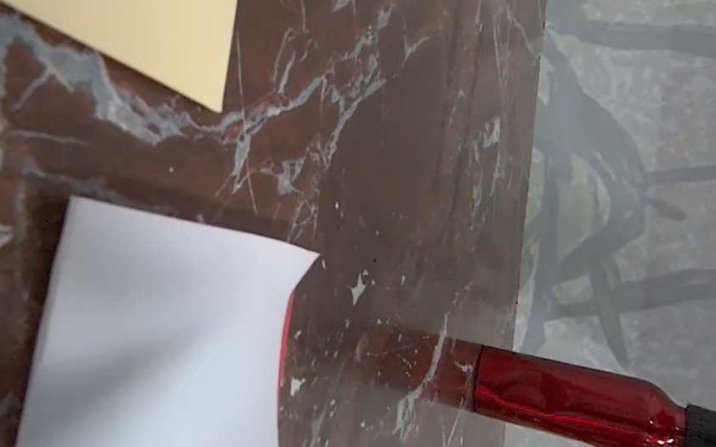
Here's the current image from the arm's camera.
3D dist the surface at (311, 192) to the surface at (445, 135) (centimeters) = 14.7
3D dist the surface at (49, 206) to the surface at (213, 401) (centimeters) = 6.3
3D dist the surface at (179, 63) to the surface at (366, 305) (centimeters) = 13.4
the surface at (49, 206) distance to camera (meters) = 0.083
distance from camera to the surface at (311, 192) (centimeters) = 17.0
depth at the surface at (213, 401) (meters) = 0.127
